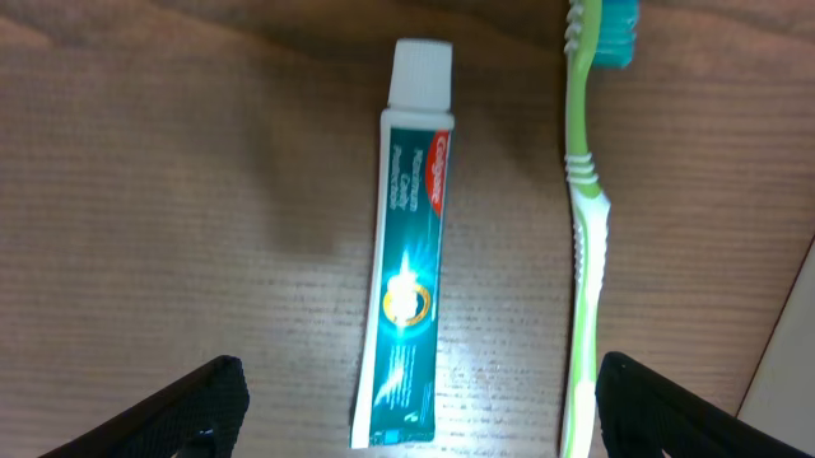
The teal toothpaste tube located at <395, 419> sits 15.2 centimeters from the camera.
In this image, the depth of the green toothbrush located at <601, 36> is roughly 11.9 centimeters.
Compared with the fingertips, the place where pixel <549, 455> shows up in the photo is lower.
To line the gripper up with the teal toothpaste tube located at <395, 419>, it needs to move 0.5 centimeters to the left.
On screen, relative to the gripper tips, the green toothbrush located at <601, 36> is higher.
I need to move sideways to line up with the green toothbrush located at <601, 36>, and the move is 5.6 centimeters to the right.
